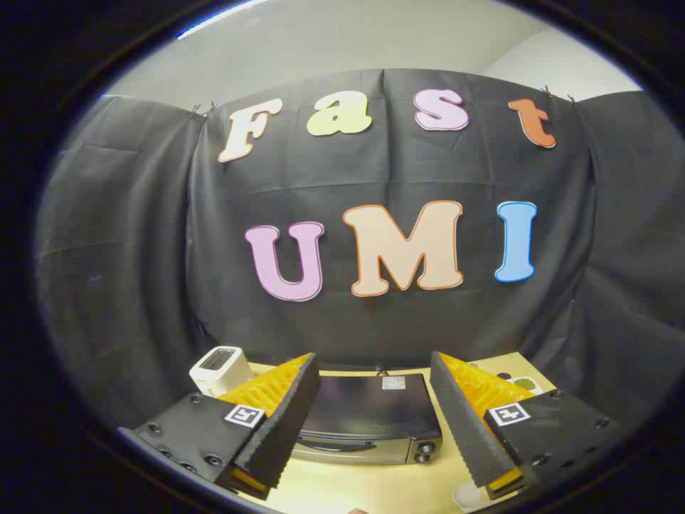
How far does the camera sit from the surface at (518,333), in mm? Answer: ~669mm
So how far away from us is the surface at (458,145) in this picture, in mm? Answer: ~639mm
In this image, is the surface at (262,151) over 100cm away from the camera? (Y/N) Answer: N
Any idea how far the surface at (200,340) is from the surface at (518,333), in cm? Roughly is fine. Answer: ~144cm
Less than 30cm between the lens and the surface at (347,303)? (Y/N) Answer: N
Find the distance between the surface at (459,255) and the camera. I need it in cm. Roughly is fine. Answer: ~68cm
